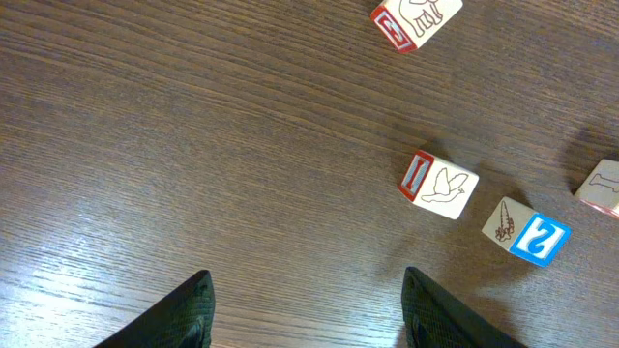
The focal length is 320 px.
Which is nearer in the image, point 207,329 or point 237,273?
point 207,329

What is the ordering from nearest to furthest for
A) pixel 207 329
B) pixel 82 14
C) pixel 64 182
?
pixel 207 329 → pixel 82 14 → pixel 64 182

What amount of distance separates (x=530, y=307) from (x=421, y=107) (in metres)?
0.185

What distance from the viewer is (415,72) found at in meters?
0.195

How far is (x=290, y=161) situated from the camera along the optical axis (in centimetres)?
20.6

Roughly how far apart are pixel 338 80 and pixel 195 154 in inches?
4.03

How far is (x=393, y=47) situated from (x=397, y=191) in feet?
0.304

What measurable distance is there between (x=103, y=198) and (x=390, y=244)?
198 millimetres

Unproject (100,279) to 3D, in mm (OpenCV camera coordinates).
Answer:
(-150, 75, 222)

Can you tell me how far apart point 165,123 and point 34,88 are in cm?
7.9

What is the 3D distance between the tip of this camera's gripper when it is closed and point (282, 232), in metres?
0.125

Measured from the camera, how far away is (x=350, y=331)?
242 mm

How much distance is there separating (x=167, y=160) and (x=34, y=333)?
0.172 metres

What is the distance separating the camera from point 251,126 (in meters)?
0.199

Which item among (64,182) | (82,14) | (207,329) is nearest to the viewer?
(207,329)

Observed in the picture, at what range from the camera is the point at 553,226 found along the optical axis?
19.2 centimetres

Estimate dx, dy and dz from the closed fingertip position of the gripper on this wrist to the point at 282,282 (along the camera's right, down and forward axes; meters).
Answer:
(-0.019, 0.045, 0.134)

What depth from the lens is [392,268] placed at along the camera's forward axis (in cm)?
23.0

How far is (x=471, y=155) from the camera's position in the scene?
0.210 meters

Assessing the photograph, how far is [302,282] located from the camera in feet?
0.753

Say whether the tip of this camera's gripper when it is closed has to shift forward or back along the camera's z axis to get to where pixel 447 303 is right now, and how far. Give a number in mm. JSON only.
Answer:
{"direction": "back", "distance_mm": 25}

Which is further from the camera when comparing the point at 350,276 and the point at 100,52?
the point at 350,276

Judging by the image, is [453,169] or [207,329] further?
[453,169]

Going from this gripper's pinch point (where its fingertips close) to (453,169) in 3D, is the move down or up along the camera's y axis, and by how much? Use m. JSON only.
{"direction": "up", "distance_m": 0.037}

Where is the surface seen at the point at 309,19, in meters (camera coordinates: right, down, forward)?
(0.000, -0.092, 0.185)

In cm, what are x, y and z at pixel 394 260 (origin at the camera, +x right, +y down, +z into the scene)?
(6.1, 6.2, 22.8)

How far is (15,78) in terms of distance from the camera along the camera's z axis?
7.34 inches
